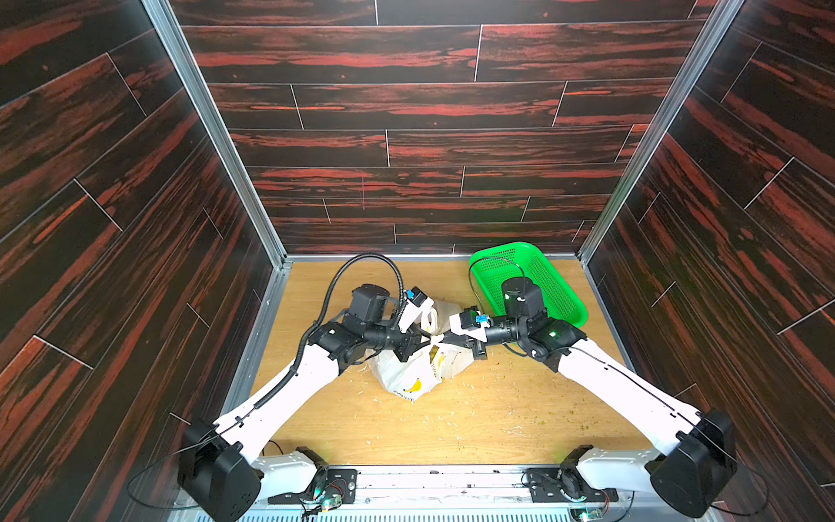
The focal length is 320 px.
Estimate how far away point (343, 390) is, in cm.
91.2
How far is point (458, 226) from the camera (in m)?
1.151
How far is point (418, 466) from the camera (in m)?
0.786
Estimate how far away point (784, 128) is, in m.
0.575
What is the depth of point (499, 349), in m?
0.988
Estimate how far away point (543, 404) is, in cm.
87.7
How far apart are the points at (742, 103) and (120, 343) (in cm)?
132.4
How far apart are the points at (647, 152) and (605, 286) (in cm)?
44.6
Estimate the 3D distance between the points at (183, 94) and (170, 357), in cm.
62.8
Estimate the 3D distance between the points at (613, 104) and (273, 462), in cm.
112.2
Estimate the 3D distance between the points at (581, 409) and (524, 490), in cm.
27.1
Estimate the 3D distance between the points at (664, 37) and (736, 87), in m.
0.193
